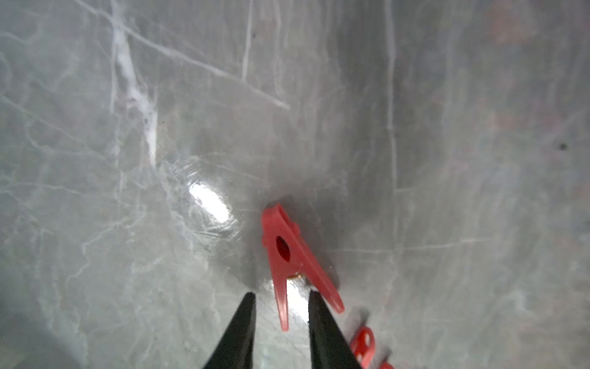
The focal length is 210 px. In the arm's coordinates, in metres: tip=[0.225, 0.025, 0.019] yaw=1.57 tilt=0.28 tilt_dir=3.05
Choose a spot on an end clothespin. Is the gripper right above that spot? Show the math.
End clothespin: at (287, 249)
Going straight down, the gripper lands at: (285, 296)
Error right in the picture ≈ 0.000 m
Error up in the picture ≈ 0.023 m
Picture right, in the arm's axes = (cos(yaw), sin(yaw)) = (cos(1.57), sin(1.57)) = (0.001, 1.000)
Picture up, in the arm's axes = (-sin(yaw), cos(yaw)) = (-1.000, 0.001)
Move = error right × picture right + error up × picture up = 0.000 × (0.001, 1.000) + 0.023 × (-1.000, 0.001) = (-0.023, 0.000) m
Target = tip + move = (0.225, 0.025) + (-0.023, 0.000) = (0.202, 0.025) m
Length of the move = √((-0.023)² + 0.000²) = 0.023 m
Lined up (within 0.02 m)? 0.023 ≥ 0.02, so no
